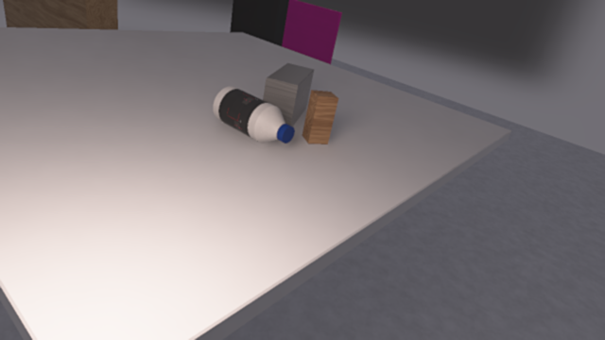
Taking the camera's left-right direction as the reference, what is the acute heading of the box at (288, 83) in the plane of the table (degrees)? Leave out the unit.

78

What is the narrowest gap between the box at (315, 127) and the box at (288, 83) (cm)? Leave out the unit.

2.7

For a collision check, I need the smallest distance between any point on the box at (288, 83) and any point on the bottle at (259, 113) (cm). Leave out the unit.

1.9

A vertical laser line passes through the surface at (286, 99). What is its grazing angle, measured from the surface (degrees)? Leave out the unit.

0

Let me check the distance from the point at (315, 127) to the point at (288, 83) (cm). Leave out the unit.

9.4

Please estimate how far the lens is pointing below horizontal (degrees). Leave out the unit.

27

